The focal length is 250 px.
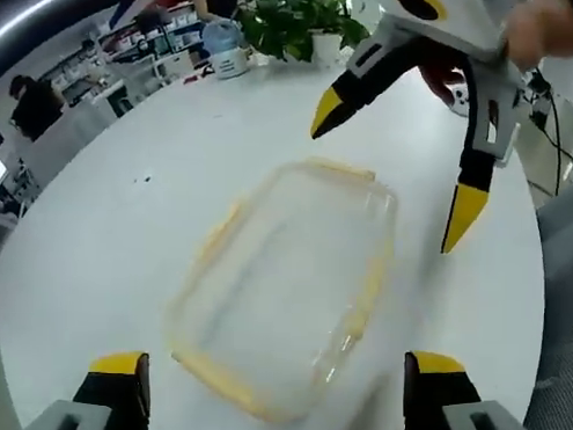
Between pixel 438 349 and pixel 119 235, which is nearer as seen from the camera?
pixel 438 349

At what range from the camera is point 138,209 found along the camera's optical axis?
321 mm

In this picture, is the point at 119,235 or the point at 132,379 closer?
the point at 132,379

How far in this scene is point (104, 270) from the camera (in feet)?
0.83

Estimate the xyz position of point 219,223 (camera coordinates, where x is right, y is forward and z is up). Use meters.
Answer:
(-0.076, 0.273, -0.008)

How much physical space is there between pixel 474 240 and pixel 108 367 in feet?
1.03

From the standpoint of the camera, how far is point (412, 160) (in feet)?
0.99

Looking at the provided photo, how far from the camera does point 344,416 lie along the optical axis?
12.9 cm

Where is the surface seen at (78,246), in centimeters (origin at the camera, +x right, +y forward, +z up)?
(-35.0, 29.8, -4.0)

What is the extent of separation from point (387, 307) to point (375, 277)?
0.03 m

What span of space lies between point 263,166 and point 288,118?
14.1 centimetres

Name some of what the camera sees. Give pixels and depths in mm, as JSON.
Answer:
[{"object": "white table", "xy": [95, 250], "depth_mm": 281}]

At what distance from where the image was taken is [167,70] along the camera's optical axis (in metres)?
2.25

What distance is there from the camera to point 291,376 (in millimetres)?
157

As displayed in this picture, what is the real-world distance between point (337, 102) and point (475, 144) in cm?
11.3

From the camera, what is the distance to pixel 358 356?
0.526ft

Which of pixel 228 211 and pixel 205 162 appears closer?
pixel 228 211

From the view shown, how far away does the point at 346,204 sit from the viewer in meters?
0.26
